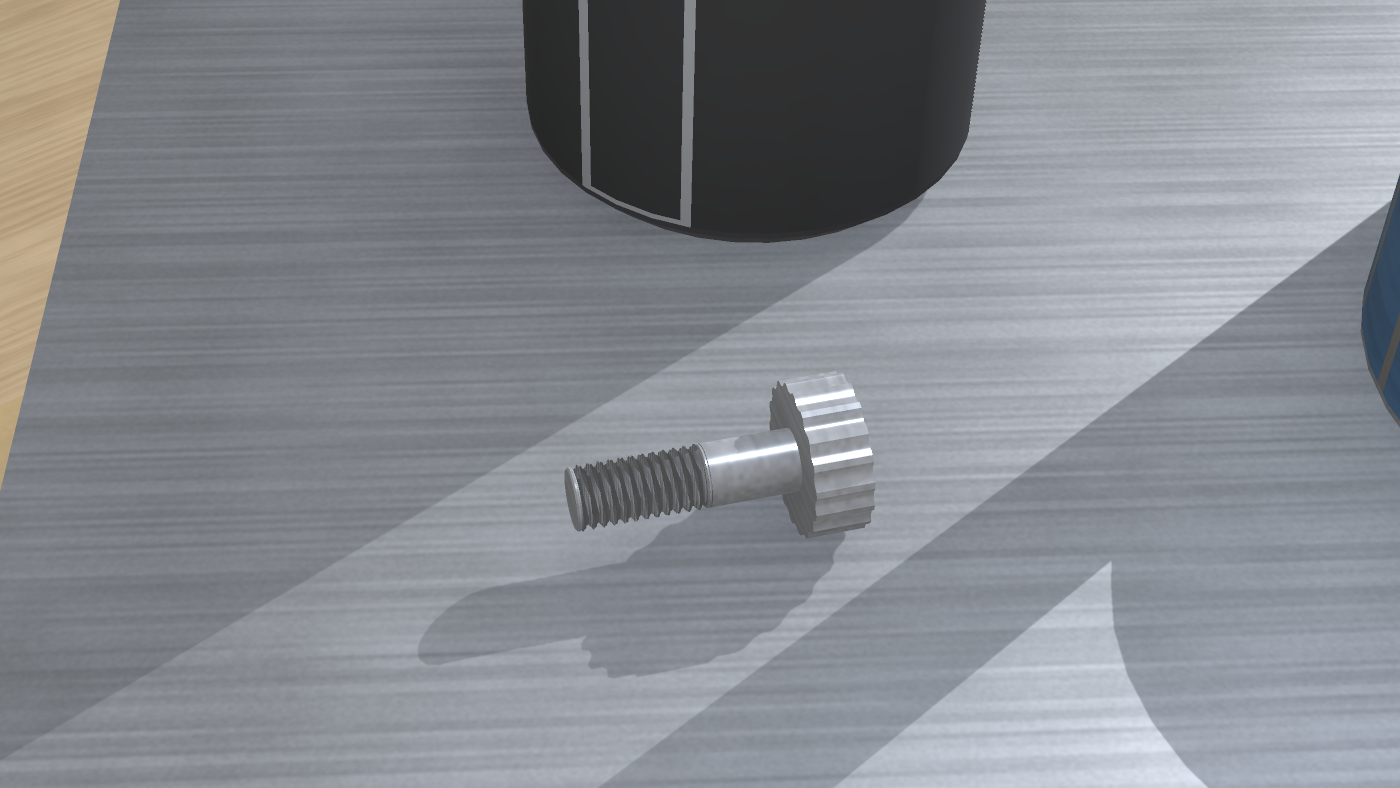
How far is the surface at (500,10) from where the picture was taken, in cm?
Roughly 34.4 cm.
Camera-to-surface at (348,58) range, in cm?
Roughly 33.4 cm.
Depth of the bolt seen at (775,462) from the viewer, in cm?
Roughly 25.4 cm.
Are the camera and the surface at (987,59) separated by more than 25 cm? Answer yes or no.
Yes.
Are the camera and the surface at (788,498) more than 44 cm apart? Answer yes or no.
No.
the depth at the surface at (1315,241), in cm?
Roughly 30.6 cm.
